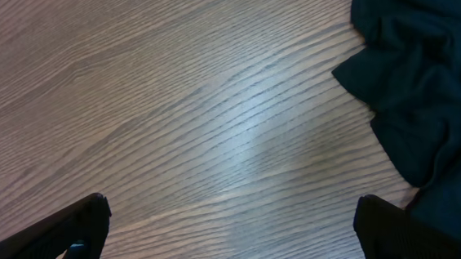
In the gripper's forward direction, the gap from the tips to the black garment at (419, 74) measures 16.6 cm.
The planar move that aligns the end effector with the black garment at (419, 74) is 17.4 cm right and 0.0 cm up.
